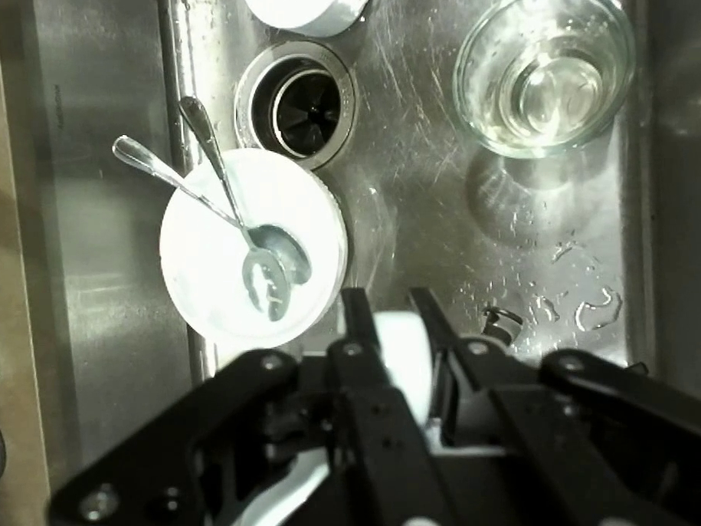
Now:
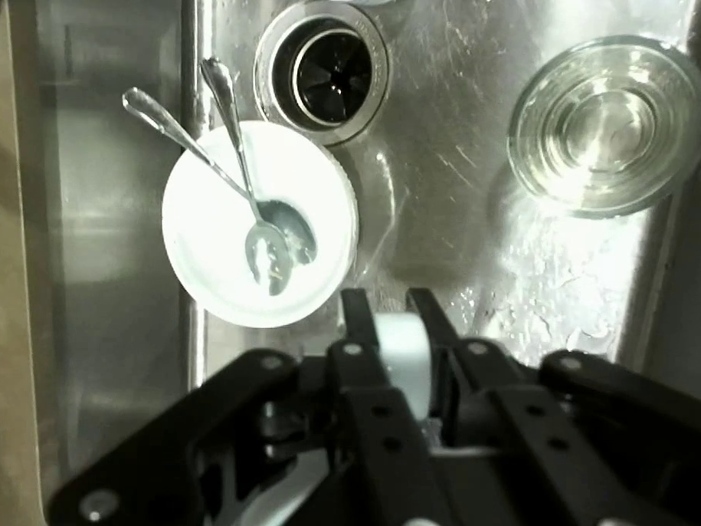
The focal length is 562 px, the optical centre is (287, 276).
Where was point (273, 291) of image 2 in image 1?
[274, 316]
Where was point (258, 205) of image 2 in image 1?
[250, 233]
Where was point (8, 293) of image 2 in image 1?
[13, 333]
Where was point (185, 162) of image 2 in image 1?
[177, 201]
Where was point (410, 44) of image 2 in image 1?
[369, 64]
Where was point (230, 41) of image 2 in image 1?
[210, 94]
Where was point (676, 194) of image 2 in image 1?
[643, 146]
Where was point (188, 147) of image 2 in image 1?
[178, 186]
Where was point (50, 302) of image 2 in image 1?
[54, 339]
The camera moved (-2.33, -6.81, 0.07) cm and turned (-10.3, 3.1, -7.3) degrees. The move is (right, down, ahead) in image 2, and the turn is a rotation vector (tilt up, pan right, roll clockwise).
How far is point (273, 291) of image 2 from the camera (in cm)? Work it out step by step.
Same point in image 1: (274, 316)
Lens distortion: small
Corrected for the turn = (274, 316) rotated by (10.3, -3.1, 7.3) degrees = (245, 211)
Shift in y = 211 - 291 = -80 px
Pixels from centre = 211 - 276 = -65 px
Depth = (focal length * move down - pixels from centre * move ahead) / shift = (562 * (-6.81) - (-65) * 0.07) / (-80) = (-3827.22 - (-4.55)) / (-80) = -3822.67 / (-80) = 47.8 cm
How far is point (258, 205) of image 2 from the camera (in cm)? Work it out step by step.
Same point in image 1: (250, 233)
Lens distortion: small
Corrected for the turn = (250, 233) rotated by (10.3, -3.1, 7.3) degrees = (230, 122)
Shift in y = 122 - 205 = -83 px
Pixels from centre = 122 - 276 = -154 px
Depth = (focal length * move down - pixels from centre * move ahead) / shift = (562 * (-6.81) - (-154) * 0.07) / (-83) = (-3827.22 - (-10.78)) / (-83) = -3816.44 / (-83) = 46.0 cm
